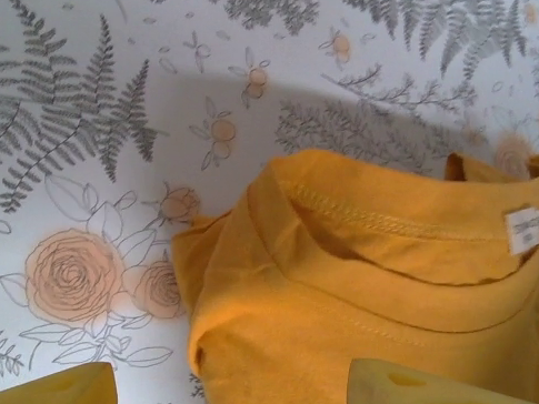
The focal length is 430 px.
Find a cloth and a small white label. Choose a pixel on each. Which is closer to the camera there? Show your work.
Cloth: at (342, 260), depth ≈ 14.9 cm
Small white label: at (527, 223), depth ≈ 18.6 cm
Depths: 14.9 < 18.6
Closer to the camera: cloth
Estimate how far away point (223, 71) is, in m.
0.22
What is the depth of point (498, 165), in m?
0.29
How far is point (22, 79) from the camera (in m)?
0.19
